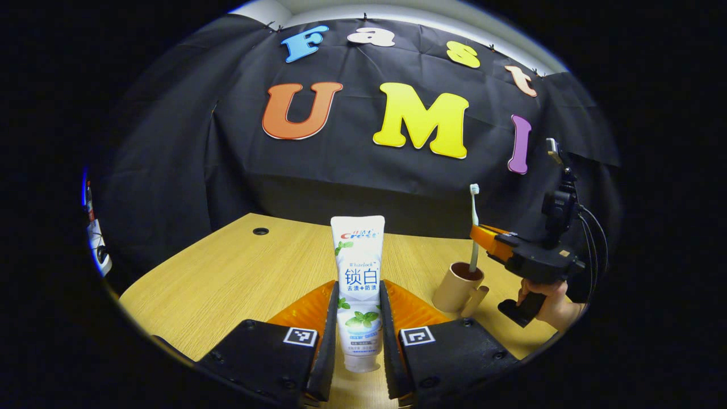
The difference in camera distance, the point at 383,79 minus the point at 403,280, is 5 inches.
The real-world distance between the point at 458,149 and the point at 383,79 is approximately 16 inches.
The additional distance from the camera to the point at 458,149, beyond the point at 498,270, is 7 inches.
The point at 271,175 lies at a distance from the point at 406,179 of about 19 inches.
The distance from the point at 403,280 to the point at 498,270 is 13 inches.
Between the point at 486,213 and the point at 271,175, the nearer to the camera turns out to be the point at 271,175.
Along the camera's viewing axis, the point at 406,179 is 24 inches out.
